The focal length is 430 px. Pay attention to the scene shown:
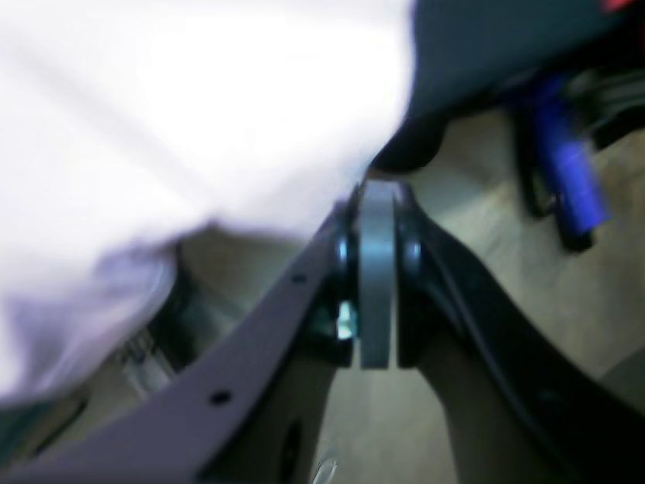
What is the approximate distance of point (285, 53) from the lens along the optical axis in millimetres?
170

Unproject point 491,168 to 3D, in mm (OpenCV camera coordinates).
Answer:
(390, -170, 936)

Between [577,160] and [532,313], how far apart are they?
2.914ft

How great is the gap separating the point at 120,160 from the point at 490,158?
90.0cm

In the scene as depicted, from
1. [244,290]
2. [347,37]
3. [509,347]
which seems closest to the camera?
[509,347]

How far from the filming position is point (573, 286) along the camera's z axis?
103.1 centimetres

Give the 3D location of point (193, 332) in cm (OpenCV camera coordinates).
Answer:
(-24.4, 17.6, 87.1)

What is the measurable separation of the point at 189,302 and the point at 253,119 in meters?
0.745

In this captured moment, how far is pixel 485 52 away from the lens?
0.580ft

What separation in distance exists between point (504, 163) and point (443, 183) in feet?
0.528

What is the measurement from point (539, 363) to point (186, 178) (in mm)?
148

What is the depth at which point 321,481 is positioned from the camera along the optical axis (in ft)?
3.195

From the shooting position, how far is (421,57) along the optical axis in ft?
0.573

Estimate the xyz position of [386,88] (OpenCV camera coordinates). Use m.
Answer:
(0.026, -0.059, 0.164)

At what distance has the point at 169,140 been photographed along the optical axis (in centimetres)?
17.4

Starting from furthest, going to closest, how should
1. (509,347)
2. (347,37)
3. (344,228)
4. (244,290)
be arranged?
(244,290) > (347,37) > (344,228) > (509,347)

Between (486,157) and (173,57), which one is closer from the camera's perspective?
(173,57)

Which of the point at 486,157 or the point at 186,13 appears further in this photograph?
the point at 486,157

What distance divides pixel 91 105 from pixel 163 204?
0.149 feet

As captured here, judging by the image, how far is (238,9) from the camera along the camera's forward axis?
0.171 m

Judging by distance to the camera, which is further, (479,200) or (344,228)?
(479,200)

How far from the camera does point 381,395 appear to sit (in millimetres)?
972

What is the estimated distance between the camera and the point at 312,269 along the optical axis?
0.087 meters
